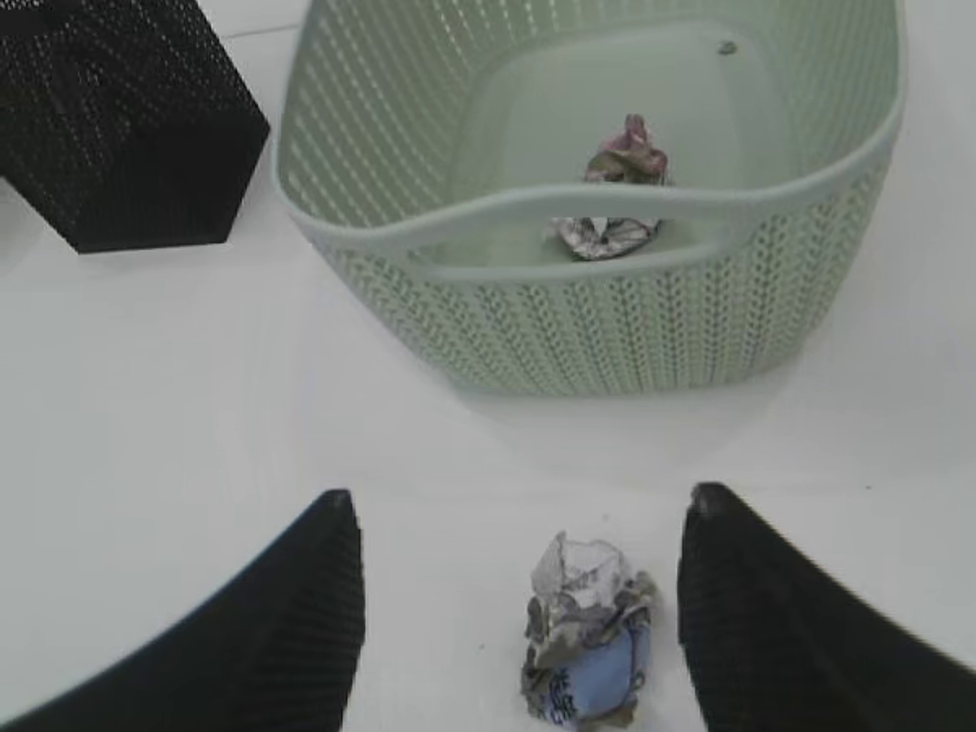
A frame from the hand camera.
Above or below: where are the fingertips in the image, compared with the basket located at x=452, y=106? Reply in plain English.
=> In the image, the fingertips are below the basket located at x=452, y=106.
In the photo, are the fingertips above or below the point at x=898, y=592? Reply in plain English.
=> The fingertips appear above the point at x=898, y=592 in the photo.
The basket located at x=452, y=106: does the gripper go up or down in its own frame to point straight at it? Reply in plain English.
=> For pointing at the basket located at x=452, y=106, the required vertical shift in the tool frame is up.
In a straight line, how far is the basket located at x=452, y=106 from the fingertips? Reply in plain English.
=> The fingertips are 23.5cm from the basket located at x=452, y=106.
